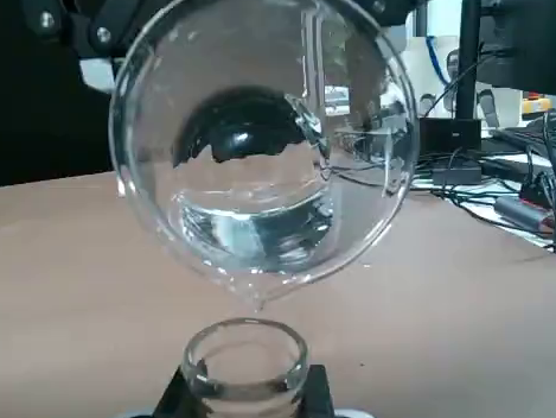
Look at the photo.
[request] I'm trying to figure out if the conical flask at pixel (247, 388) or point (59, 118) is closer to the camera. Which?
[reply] The conical flask at pixel (247, 388)
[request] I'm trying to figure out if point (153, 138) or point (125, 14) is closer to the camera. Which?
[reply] Point (153, 138)
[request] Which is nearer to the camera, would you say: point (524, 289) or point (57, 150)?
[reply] Point (524, 289)
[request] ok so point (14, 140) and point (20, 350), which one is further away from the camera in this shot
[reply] Point (14, 140)
